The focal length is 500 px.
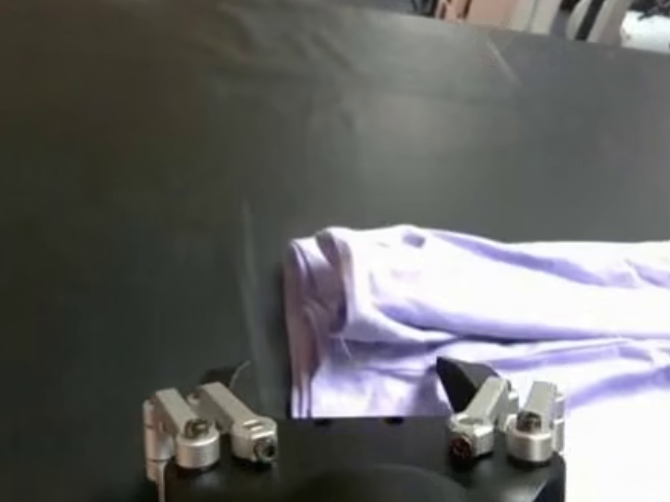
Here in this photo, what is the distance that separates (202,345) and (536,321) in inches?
7.08

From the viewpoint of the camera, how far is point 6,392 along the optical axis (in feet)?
0.659

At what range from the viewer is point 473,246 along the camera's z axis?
30.7 cm

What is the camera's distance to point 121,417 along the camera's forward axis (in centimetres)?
20.6

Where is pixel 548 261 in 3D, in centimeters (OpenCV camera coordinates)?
(13.1, 0.7, 30.9)

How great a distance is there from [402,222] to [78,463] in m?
0.230

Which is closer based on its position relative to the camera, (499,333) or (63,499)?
(63,499)

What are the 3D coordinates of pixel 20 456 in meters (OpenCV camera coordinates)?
(-0.119, 0.078, 0.187)

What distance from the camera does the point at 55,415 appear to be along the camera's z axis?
19.9cm

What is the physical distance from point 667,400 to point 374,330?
168 millimetres

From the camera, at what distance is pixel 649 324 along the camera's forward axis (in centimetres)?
28.9

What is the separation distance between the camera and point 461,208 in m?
0.364

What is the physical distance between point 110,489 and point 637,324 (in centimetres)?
28.0

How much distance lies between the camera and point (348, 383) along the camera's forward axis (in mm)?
254

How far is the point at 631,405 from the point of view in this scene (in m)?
0.270

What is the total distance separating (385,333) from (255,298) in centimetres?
7.0

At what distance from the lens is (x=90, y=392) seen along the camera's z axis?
0.687 feet

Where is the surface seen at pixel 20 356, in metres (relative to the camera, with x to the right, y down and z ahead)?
(-0.135, 0.045, 0.212)
